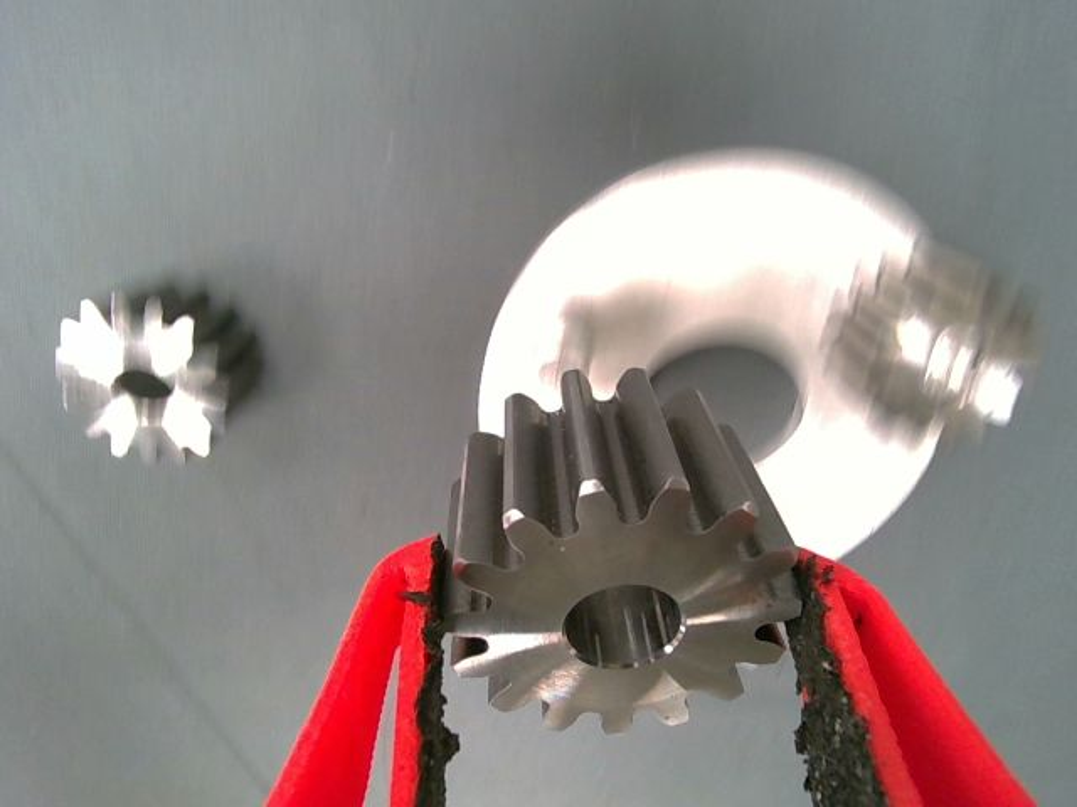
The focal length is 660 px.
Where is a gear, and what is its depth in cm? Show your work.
Pixel: (623, 547)
Edges: (453, 556), (794, 546)
Apparent size = √((794 - 453)² + (556 - 546)²) = 341 px
Real size ≈ 4.3 cm
Depth = focal length × real size / apparent size = 660 × 4.3 / 341 = 8.3 cm
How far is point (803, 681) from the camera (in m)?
0.081
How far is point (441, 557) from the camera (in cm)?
8.9
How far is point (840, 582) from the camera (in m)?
0.082
